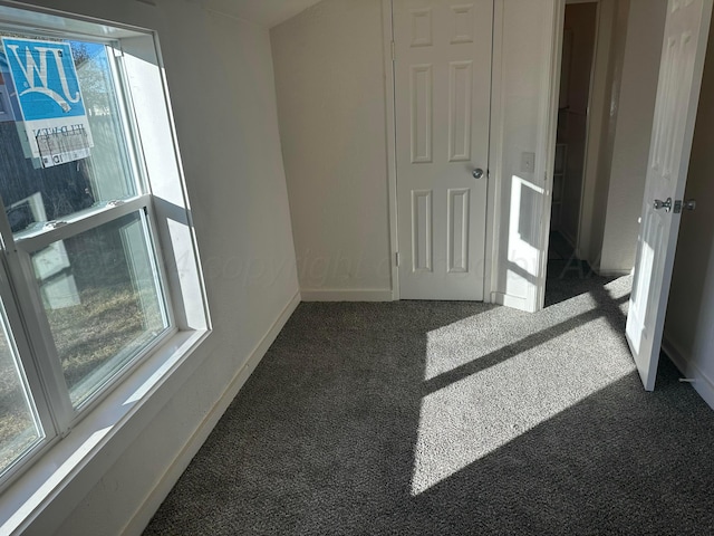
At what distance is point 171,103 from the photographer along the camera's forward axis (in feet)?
6.71

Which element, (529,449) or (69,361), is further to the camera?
(529,449)

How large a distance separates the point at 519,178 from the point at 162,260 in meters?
2.18

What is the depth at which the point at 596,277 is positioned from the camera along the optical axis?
152 inches

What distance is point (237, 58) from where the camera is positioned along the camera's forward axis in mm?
2715

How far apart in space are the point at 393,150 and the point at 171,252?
5.51 ft

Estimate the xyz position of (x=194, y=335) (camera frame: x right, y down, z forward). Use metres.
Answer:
(-0.73, 0.30, 2.28)

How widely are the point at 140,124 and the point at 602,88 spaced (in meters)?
3.26

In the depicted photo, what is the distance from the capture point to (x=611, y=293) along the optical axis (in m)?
3.55

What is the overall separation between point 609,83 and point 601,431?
2624 mm

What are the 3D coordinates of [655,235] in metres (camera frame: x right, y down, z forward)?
(1.40, -0.15, 2.39)

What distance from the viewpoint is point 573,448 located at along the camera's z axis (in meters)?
2.10

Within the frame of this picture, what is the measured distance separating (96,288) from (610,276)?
3513 mm

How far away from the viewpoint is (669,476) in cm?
192

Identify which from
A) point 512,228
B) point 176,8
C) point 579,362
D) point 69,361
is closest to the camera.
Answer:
point 69,361

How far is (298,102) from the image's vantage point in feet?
10.9

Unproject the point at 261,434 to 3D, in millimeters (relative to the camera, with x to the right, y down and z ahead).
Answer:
(-433, 756, 2305)

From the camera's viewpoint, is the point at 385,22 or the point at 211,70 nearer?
the point at 211,70

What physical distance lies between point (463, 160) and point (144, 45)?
6.61 ft

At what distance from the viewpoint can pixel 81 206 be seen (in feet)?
5.80

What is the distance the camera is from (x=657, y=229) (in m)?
2.36

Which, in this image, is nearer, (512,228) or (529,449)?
(529,449)

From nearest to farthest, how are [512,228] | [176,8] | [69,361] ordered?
[69,361] < [176,8] < [512,228]
